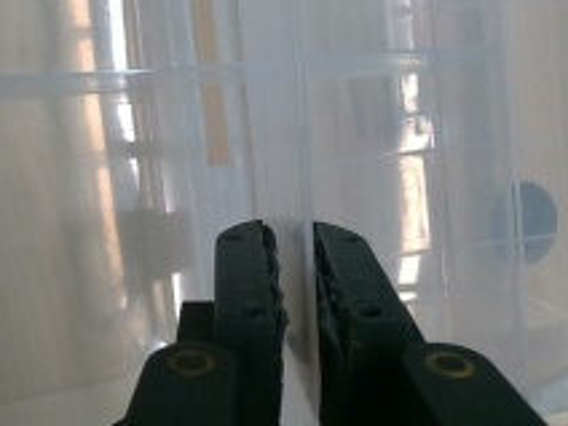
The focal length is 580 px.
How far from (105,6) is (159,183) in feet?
0.266

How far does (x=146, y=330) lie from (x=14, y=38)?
0.139 metres

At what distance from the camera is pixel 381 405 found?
7.9 centimetres

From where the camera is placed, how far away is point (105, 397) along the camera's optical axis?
25.8 cm

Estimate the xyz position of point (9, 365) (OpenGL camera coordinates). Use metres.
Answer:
(-0.120, -0.067, -0.243)

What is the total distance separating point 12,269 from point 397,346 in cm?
21.0

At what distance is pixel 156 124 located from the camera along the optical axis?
263 millimetres

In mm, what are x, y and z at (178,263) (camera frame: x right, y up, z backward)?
(-49, -24, -267)

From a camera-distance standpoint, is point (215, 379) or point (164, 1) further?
point (164, 1)

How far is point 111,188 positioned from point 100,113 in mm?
33

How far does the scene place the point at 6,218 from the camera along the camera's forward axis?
0.239 meters

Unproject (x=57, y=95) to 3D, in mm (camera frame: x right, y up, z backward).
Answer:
(-98, 51, -246)

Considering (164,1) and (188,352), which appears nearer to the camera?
(188,352)

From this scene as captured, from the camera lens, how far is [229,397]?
2.61 inches

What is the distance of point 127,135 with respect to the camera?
25.8cm

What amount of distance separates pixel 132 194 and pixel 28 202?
0.045 m

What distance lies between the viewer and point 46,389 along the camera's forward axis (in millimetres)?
249

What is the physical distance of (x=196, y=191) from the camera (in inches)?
10.55

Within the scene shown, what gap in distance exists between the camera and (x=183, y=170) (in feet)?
0.874

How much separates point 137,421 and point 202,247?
210 millimetres
